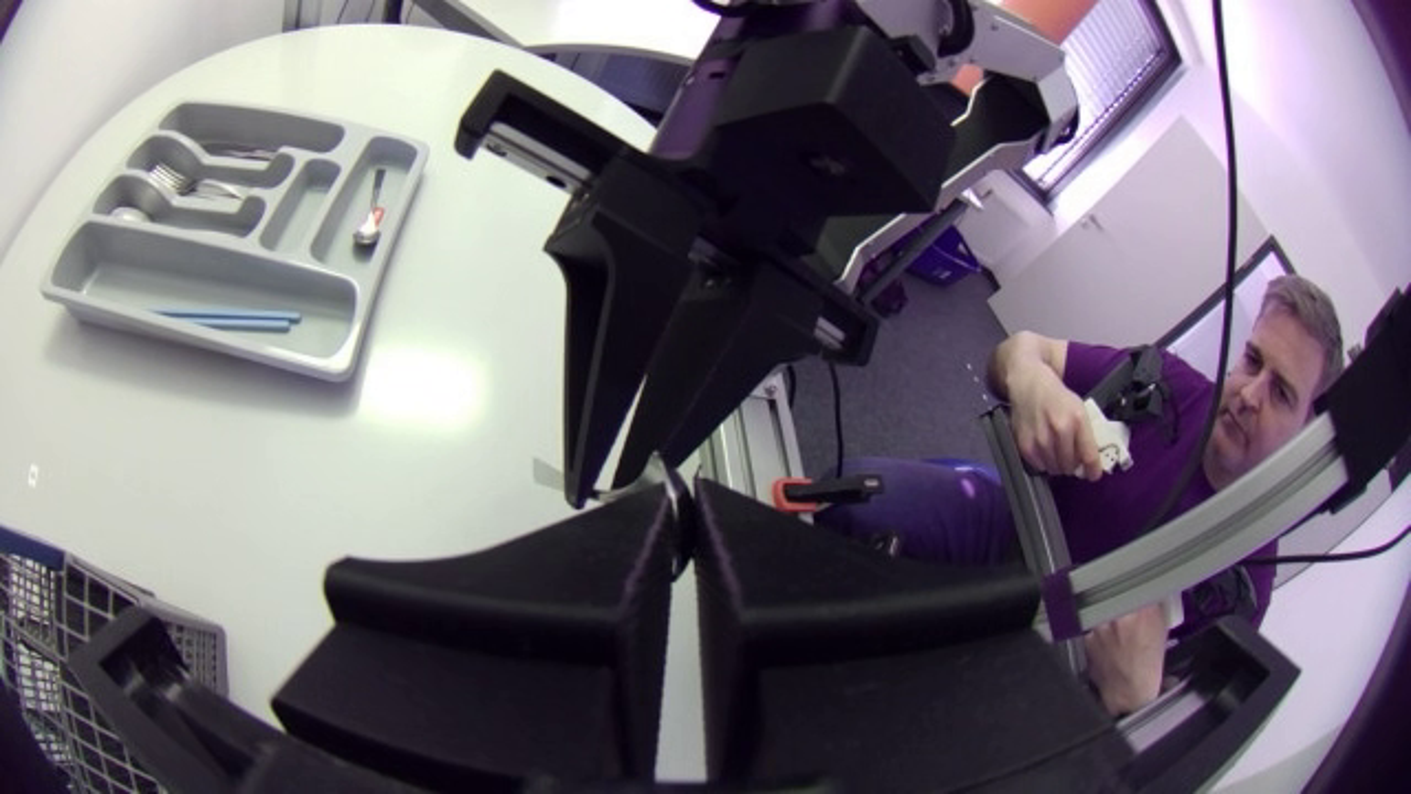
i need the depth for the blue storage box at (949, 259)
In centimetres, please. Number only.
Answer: 249.1
